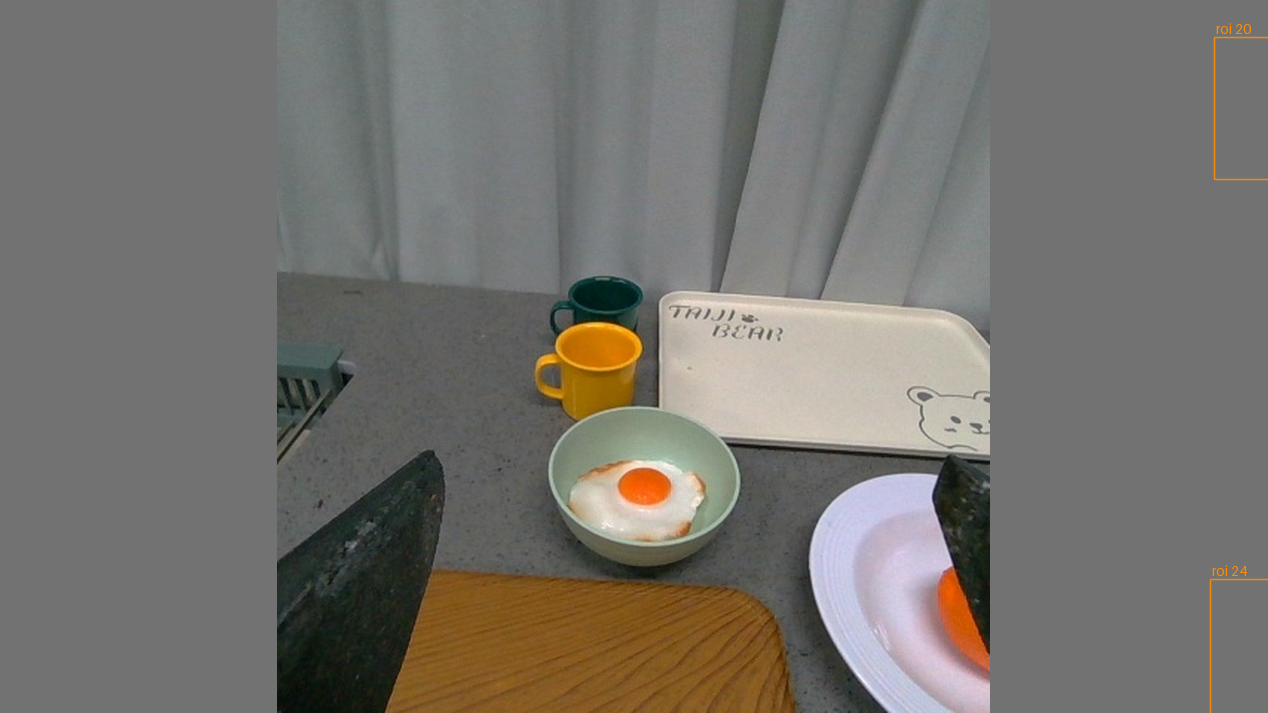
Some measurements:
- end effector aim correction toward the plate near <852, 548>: 14.5cm right, 24.5cm down
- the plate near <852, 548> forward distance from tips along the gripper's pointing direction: 20.9cm
